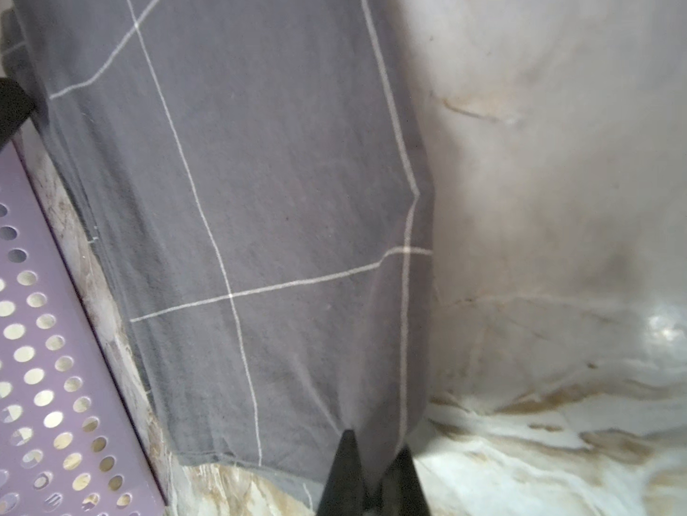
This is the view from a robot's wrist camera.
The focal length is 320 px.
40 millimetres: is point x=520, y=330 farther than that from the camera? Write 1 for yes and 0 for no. 1
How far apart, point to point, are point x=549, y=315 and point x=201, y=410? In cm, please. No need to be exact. 18 centimetres
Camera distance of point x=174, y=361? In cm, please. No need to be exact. 19 centimetres
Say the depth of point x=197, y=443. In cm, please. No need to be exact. 20 centimetres
